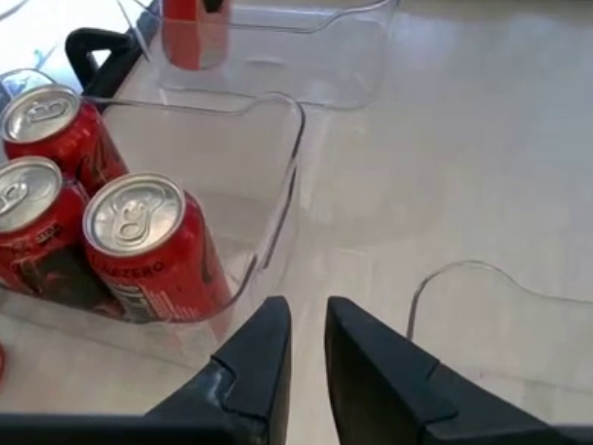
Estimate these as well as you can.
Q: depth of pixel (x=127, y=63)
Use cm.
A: 52.6
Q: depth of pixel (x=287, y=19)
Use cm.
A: 55.9
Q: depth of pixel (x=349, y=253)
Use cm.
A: 37.4
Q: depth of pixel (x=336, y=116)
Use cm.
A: 46.2
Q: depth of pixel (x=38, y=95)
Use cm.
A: 30.8
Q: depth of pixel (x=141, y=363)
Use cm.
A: 33.1
